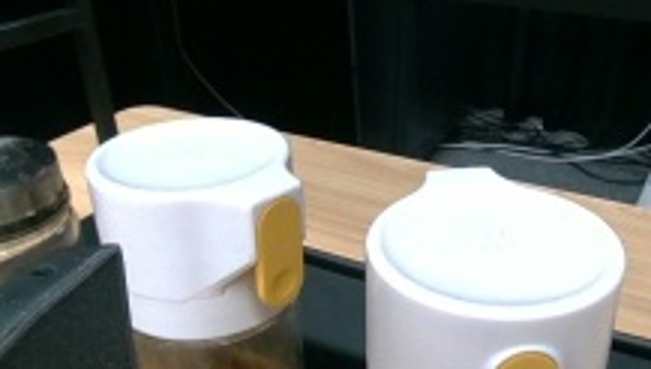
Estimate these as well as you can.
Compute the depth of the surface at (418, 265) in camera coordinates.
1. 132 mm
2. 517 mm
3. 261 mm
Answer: 1.
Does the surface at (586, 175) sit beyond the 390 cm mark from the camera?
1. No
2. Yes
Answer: 1.
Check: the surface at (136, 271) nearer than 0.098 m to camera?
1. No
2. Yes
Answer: 1.
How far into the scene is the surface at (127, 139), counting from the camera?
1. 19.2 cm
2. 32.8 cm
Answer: 1.
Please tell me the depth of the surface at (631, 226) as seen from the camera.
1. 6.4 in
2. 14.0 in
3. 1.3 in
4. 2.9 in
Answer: 2.
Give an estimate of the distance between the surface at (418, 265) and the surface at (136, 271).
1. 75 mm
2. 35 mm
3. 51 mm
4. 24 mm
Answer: 1.
